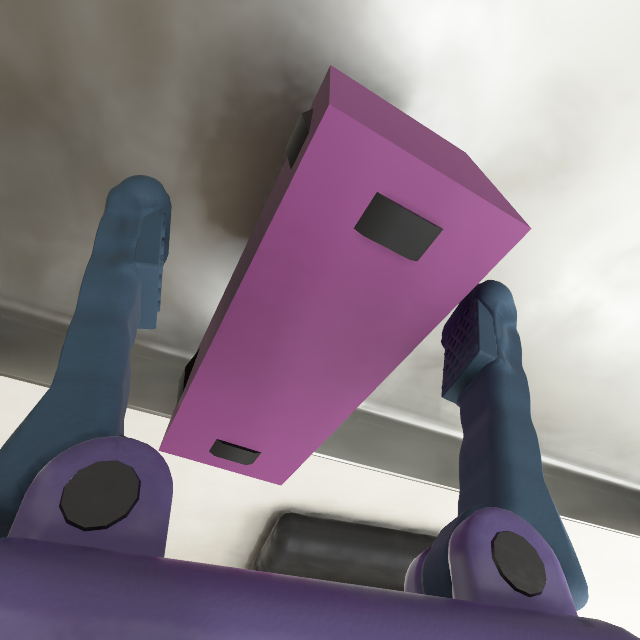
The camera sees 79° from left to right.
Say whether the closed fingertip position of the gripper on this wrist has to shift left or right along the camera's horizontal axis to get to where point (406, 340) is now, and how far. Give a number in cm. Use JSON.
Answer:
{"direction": "right", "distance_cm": 2.5}

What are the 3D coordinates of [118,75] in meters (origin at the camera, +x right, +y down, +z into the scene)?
(-0.086, -0.105, 0.166)

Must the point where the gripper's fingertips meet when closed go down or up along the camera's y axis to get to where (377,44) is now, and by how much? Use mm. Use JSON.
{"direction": "up", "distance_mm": 93}

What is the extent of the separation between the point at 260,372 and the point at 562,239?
0.600 ft

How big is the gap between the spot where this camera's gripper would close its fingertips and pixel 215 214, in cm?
9.8

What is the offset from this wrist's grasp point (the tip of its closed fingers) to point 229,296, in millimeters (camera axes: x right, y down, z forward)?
(-30, 11, -9)

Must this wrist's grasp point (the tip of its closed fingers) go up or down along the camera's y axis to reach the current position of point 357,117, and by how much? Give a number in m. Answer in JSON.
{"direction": "up", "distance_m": 0.023}

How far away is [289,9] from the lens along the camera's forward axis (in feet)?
0.495

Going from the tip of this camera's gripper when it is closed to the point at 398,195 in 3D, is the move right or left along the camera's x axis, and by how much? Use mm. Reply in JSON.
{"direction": "right", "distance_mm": 17}

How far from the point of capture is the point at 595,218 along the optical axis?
7.95 inches

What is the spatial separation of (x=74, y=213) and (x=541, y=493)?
0.776ft

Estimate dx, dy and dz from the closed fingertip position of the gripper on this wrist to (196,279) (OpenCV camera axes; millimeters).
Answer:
(-75, -6, 98)

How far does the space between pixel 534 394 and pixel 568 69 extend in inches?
8.41

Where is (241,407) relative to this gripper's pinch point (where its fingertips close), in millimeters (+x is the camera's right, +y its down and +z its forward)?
(-28, 49, 2)

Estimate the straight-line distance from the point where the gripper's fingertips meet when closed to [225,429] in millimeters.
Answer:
70

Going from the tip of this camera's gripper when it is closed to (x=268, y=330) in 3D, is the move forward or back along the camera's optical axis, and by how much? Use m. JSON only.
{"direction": "back", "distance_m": 0.022}

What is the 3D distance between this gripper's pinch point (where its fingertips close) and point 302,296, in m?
0.033

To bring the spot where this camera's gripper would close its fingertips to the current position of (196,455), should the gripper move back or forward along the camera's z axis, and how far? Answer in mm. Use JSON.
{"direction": "forward", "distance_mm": 22}

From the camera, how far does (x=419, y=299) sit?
0.104m

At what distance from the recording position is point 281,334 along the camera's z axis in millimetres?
114
